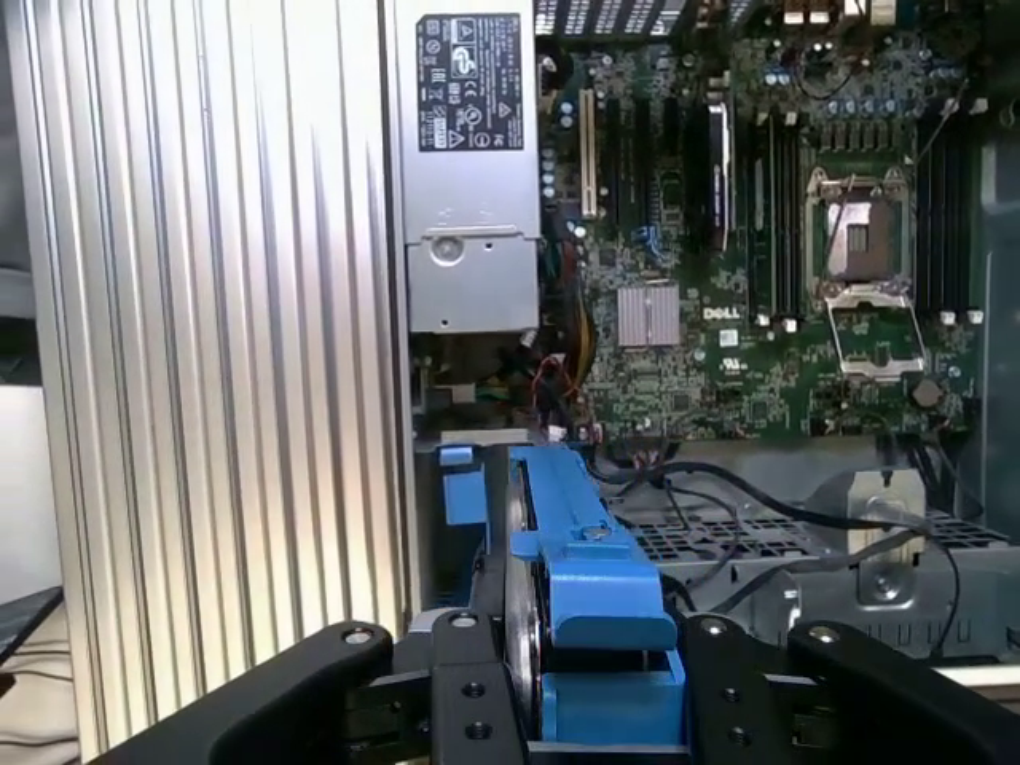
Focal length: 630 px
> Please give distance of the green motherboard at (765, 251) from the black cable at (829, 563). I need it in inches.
8.6
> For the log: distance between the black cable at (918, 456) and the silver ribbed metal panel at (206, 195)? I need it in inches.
22.7
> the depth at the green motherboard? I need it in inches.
17.9
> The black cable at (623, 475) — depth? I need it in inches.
18.6
